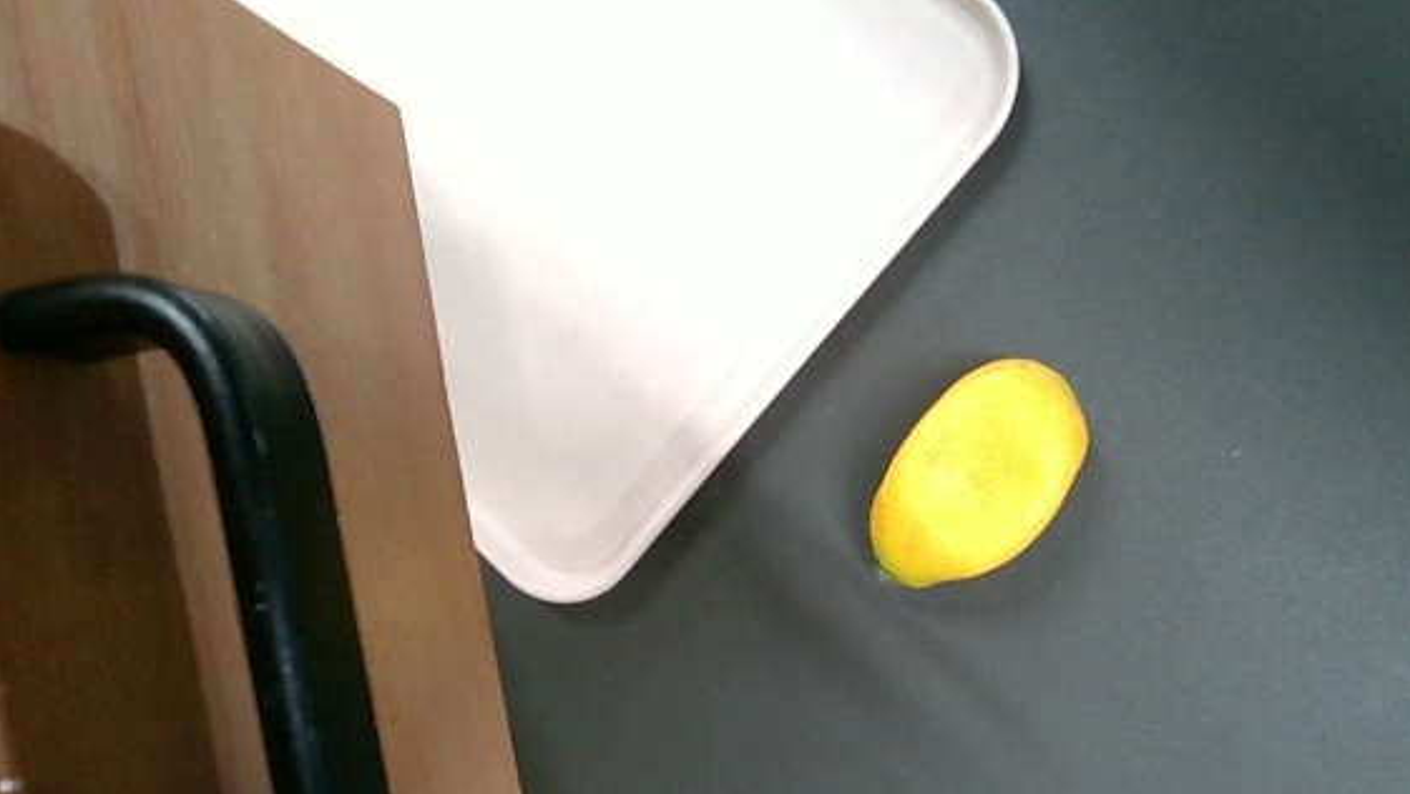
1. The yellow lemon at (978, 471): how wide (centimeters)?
5.3 cm
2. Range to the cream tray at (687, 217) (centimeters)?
35.7 cm
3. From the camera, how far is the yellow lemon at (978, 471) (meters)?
0.307 m
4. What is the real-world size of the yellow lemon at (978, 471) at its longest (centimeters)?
8.5 cm
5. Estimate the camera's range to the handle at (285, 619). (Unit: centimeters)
10.8 cm
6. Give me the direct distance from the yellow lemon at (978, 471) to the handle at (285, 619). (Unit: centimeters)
23.4 cm
